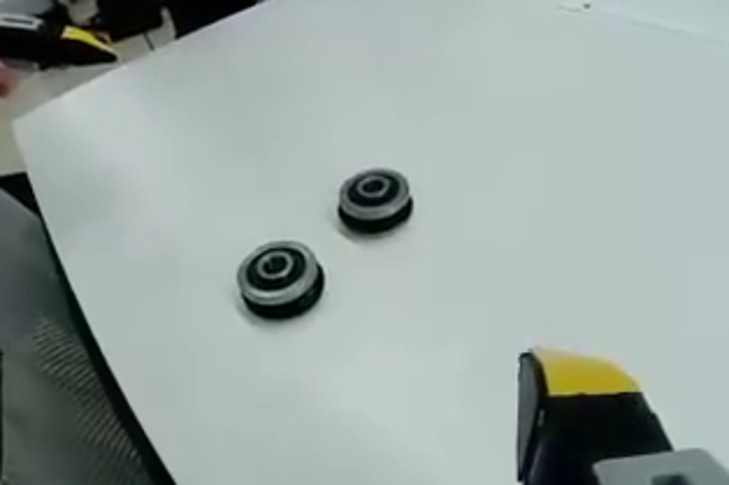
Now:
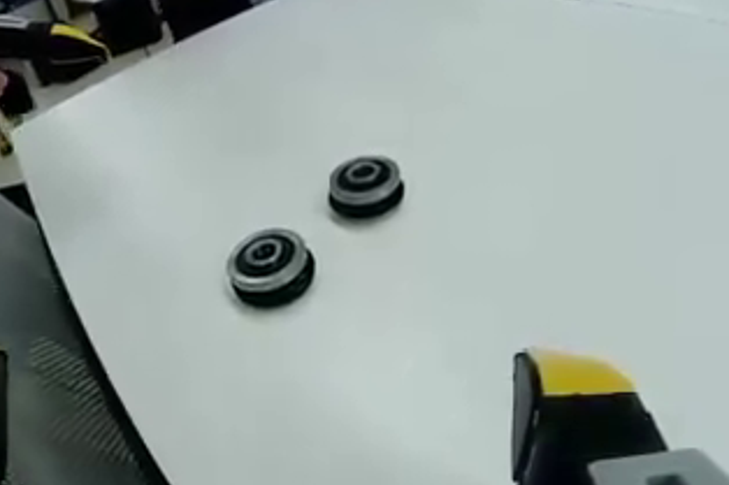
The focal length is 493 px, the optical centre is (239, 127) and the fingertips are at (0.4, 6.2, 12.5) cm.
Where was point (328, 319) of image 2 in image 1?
[338, 331]
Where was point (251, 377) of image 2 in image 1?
[262, 388]
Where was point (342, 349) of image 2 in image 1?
[352, 361]
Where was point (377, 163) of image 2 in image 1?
[387, 178]
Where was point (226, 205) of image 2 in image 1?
[234, 211]
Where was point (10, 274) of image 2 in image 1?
[13, 275]
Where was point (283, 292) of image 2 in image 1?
[294, 305]
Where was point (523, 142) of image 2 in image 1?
[530, 158]
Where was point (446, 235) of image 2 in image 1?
[454, 247]
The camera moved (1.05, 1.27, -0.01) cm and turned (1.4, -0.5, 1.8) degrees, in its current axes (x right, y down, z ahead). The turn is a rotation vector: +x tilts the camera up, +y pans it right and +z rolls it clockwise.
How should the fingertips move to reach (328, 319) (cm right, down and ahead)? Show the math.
Match in image 1: (338, 331)
Lens distortion: too large to triangulate
Depth: about 21.7 cm
Right of the camera: about 4.2 cm
Down from the camera: about 9.0 cm
From the fingertips = (right, down, depth) - fingertips = (4.2, 9.0, 21.7) - (0.4, 6.2, 12.5) = (3.8, 2.8, 9.2) cm
Between the fingers? no
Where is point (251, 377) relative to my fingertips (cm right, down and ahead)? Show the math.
Match in image 1: (262, 388)
Lens distortion: too large to triangulate
Depth: about 20.0 cm
Right of the camera: about 0.6 cm
Down from the camera: about 11.2 cm
From the fingertips = (right, down, depth) - fingertips = (0.6, 11.2, 20.0) - (0.4, 6.2, 12.5) = (0.2, 5.0, 7.5) cm
Between the fingers? no
